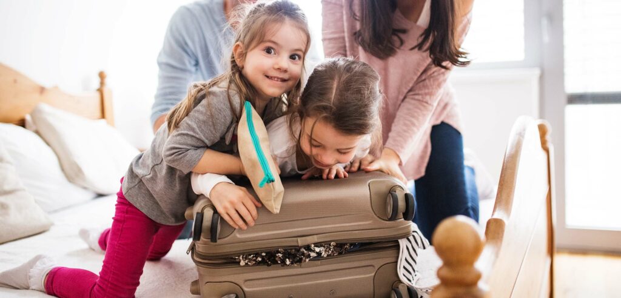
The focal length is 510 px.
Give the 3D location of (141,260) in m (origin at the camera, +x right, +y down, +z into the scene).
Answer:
(-0.40, 0.26, 1.20)

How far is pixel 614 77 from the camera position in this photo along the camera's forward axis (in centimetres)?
291

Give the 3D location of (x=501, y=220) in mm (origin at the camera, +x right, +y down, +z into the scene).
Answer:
(332, 124, 890)

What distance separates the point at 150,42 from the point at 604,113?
2811mm

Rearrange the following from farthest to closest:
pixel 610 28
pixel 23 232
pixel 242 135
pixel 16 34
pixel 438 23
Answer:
pixel 610 28
pixel 16 34
pixel 23 232
pixel 438 23
pixel 242 135

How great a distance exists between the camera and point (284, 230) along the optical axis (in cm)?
96

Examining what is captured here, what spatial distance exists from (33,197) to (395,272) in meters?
1.47

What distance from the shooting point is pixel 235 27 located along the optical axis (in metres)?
1.42

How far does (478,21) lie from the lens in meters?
3.30

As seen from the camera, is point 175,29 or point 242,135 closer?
point 242,135

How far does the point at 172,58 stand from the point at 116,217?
75 cm

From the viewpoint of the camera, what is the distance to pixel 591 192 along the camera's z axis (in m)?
2.98

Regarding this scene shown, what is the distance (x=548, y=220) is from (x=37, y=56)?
2.35 metres

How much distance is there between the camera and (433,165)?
165cm

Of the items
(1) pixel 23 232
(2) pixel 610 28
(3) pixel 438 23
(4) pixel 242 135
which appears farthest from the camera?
(2) pixel 610 28

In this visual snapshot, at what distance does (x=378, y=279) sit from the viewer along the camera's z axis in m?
1.03

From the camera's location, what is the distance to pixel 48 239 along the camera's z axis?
1659mm

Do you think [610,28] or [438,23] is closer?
[438,23]

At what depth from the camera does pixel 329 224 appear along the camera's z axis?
97 centimetres

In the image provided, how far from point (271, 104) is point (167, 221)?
380 millimetres

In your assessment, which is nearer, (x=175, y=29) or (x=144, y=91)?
(x=175, y=29)

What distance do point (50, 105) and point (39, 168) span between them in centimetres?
55

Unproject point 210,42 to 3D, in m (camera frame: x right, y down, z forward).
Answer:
(-0.36, -0.38, 1.84)
